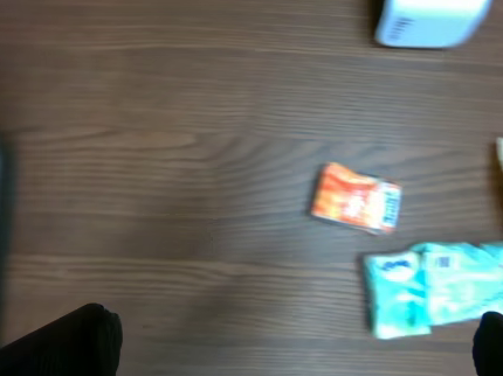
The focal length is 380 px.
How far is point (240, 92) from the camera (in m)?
0.379
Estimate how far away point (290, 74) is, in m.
0.384
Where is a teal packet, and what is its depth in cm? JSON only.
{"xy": [450, 287], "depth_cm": 35.7}
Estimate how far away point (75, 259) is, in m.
0.355
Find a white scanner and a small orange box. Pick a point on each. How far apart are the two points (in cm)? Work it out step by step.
White scanner: at (432, 9), depth ~ 33.7 cm
Small orange box: at (355, 201), depth ~ 34.6 cm
Gap in the image plane ~ 18.5 cm
Depth gap = 34.6 - 33.7 = 0.9 cm
Total distance = sqrt(gap in the image plane**2 + depth gap**2) = sqrt(18.5**2 + 0.9**2) = 18.5 cm
